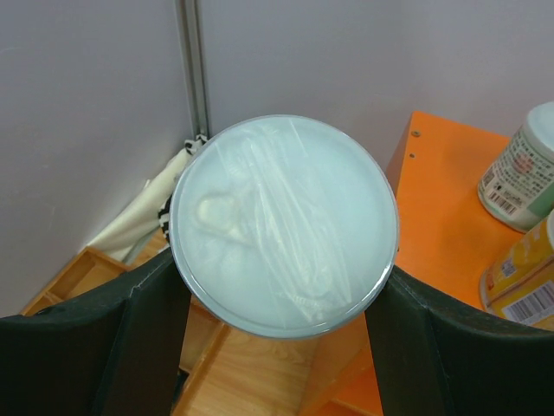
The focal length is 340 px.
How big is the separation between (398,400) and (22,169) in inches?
18.33

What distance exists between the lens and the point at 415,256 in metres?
0.228

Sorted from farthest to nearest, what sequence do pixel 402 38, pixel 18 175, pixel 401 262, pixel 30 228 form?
pixel 402 38 → pixel 30 228 → pixel 18 175 → pixel 401 262

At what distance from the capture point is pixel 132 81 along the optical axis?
509 mm

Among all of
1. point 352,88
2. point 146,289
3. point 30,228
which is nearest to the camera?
point 146,289

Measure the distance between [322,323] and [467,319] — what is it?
0.039 m

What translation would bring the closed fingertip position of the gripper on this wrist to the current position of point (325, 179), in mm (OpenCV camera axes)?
(16, -29, -33)

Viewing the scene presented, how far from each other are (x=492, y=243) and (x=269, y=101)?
1.605ft

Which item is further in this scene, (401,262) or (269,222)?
(401,262)

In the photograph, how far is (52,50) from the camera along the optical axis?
1.232 ft

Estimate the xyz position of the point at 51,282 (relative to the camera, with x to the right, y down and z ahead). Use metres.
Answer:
(-0.345, 0.107, 0.499)

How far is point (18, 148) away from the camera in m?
0.383

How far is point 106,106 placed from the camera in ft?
1.568

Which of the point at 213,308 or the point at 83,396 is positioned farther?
the point at 213,308

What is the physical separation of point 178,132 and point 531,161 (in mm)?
605

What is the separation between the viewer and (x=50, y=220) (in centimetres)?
46.3

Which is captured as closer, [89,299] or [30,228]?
[89,299]

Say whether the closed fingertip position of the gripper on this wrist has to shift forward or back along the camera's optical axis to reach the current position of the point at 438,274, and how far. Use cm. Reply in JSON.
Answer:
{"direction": "forward", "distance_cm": 7.1}

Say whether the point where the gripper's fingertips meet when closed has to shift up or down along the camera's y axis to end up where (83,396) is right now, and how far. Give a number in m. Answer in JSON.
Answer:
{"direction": "down", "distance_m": 0.019}

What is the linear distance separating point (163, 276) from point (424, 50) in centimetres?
49.8

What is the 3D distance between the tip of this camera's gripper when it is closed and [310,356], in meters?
0.419

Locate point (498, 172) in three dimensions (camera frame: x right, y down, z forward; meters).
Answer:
(0.157, -0.028, 0.244)

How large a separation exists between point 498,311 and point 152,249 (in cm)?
54.0

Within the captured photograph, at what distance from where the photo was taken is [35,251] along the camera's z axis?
459mm

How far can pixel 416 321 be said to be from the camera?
0.085m

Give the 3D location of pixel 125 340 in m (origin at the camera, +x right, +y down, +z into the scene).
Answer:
(-0.037, 0.031, 0.080)

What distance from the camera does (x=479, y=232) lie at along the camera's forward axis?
246 millimetres
